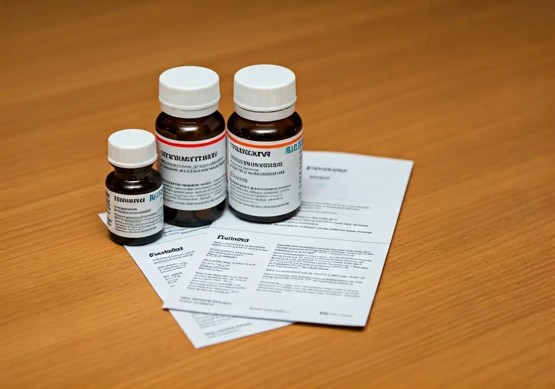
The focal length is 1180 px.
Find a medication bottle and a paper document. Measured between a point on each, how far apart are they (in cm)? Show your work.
Medication bottle: at (190, 146), depth ~ 73.2 cm
Paper document: at (303, 248), depth ~ 74.0 cm
Difference across the image ~ 9.4 cm
Depth difference = 74.0 - 73.2 = 0.8 cm
Straight-line distance = sqrt(difference across the image**2 + depth difference**2) = sqrt(9.4**2 + 0.8**2) = 9.4 cm
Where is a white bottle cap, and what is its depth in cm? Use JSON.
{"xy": [264, 92], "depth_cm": 72.2}
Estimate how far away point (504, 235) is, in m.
0.757
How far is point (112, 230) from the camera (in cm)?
73.8
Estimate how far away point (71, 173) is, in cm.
82.0
